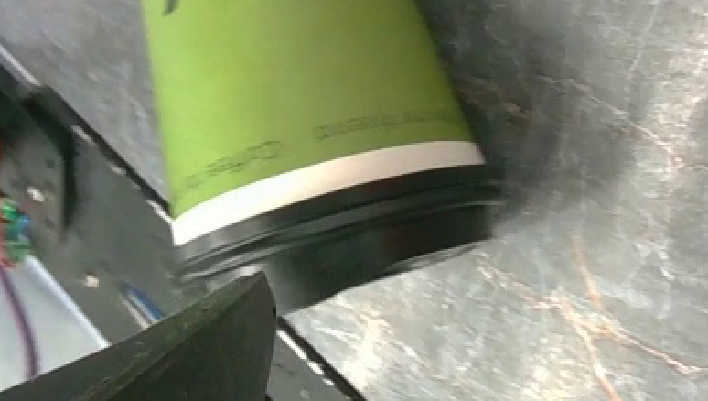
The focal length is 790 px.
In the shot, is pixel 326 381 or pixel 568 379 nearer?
pixel 568 379

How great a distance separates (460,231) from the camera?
0.610 feet

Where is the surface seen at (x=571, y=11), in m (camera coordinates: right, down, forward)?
(0.056, -0.049, 0.198)

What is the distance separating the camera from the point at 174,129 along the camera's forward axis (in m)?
0.198

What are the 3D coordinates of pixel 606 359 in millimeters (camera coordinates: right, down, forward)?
(73, 46, 219)

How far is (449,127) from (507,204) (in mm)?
50

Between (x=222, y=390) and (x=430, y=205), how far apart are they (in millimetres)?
70

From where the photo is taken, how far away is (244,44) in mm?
188

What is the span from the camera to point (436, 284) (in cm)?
26.4

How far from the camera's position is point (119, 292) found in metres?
0.439

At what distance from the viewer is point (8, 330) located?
0.593 metres

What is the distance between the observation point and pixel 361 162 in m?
0.177

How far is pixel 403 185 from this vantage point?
17.8 centimetres

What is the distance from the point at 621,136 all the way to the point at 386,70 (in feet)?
0.205

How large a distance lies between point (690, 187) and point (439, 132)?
0.064 metres

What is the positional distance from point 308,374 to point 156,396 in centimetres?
23.6

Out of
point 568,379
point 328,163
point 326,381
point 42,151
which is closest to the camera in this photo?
point 328,163

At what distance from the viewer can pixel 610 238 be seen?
207 millimetres

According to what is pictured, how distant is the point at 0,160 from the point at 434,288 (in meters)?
0.322

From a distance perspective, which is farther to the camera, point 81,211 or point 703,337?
point 81,211

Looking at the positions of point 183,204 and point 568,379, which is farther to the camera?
point 568,379

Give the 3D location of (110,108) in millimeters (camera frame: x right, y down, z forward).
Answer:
(-112, -43, 401)

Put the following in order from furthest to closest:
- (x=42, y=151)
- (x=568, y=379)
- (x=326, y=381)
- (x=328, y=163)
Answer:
(x=42, y=151)
(x=326, y=381)
(x=568, y=379)
(x=328, y=163)
